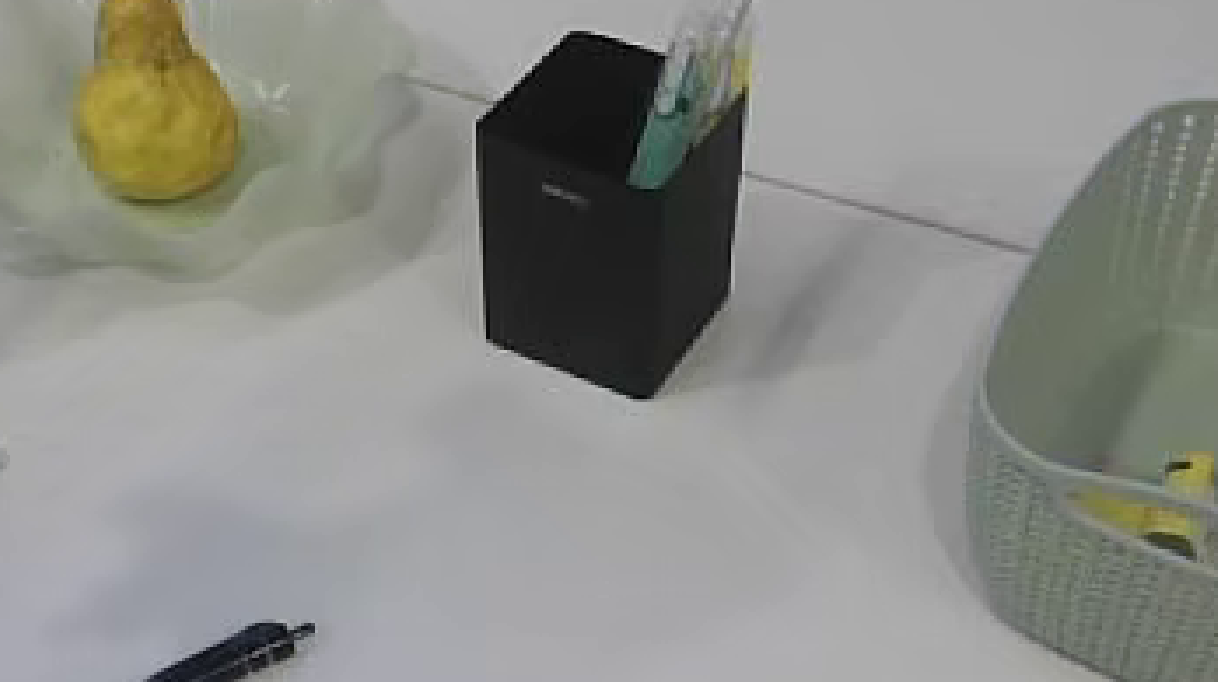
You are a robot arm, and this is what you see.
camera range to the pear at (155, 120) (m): 0.705
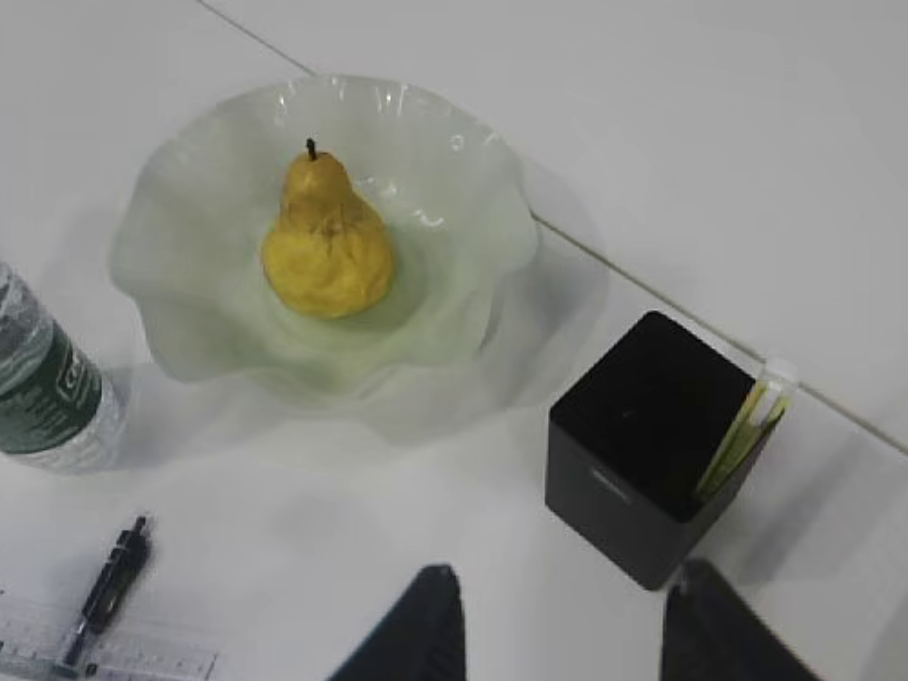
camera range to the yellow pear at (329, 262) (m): 0.460
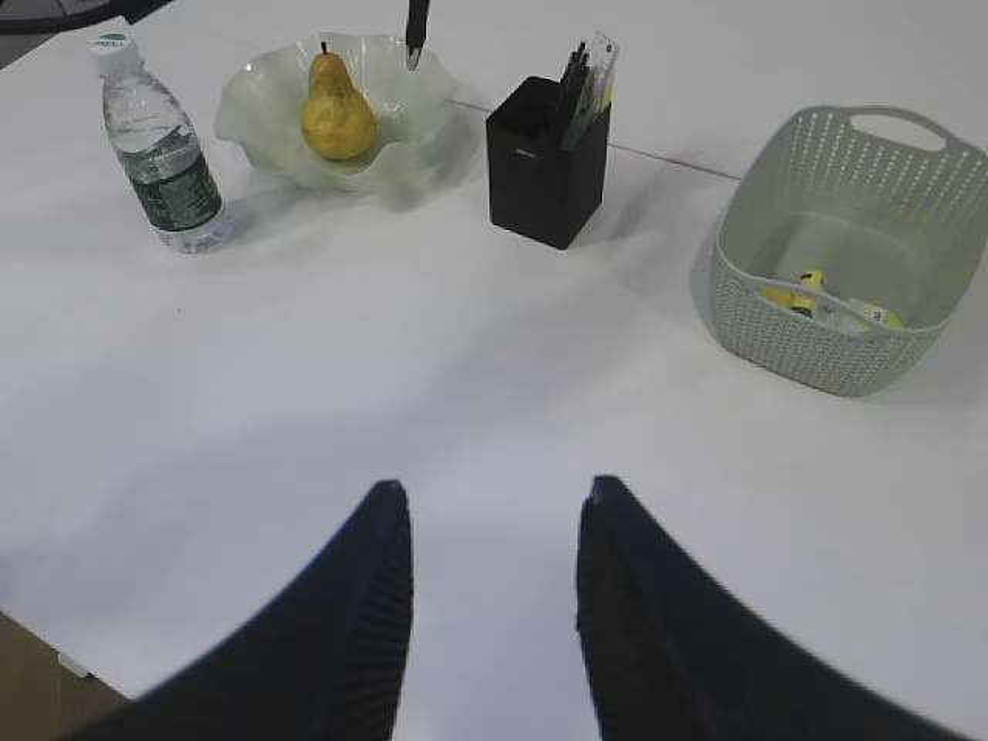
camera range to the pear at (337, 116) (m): 0.676
